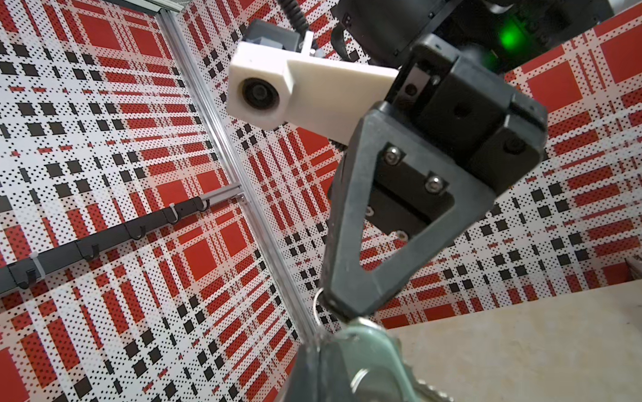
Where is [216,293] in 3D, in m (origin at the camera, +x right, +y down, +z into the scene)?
(-0.240, 0.197, 0.712)

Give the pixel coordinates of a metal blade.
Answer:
[439, 396]

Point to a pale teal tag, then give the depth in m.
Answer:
(371, 342), 0.103 m

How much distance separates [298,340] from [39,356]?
23.17 inches

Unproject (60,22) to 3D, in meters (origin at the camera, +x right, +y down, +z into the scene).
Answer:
(-0.505, -0.324, 0.574)

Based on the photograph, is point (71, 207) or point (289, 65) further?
point (71, 207)

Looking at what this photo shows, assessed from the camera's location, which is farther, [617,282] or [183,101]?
[183,101]

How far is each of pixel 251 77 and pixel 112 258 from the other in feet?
1.77

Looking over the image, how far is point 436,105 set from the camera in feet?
0.43

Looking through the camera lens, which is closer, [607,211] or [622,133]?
[622,133]

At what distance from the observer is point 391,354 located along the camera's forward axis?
103 millimetres

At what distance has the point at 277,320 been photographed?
2.791 feet

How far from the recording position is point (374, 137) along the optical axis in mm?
133

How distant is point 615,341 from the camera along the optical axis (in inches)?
17.83

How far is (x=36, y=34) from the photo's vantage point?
53.2 centimetres

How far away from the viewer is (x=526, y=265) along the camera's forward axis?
65.6 cm

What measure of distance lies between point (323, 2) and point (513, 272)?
69.1 cm

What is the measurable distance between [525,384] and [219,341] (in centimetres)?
56.9

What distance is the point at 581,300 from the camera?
1.805 feet
